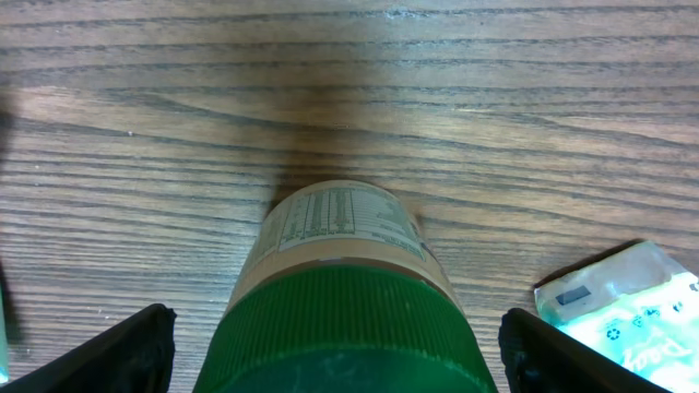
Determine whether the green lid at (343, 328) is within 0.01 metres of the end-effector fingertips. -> No
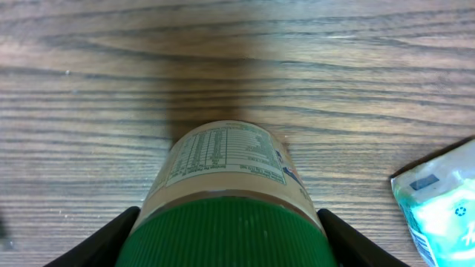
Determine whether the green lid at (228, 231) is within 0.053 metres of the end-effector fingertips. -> Yes
